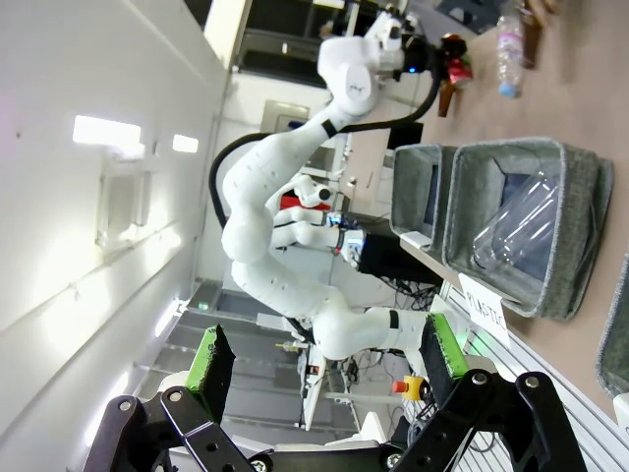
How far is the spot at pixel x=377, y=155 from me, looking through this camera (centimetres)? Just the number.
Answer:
188.5
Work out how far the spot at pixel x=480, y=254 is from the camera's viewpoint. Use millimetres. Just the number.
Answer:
556
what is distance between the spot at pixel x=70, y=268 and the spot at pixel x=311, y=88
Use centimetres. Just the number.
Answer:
401.6
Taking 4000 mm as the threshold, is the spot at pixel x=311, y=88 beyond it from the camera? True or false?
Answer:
true
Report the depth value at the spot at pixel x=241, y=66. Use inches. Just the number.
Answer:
188.7
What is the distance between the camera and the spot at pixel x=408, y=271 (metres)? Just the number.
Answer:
1.616
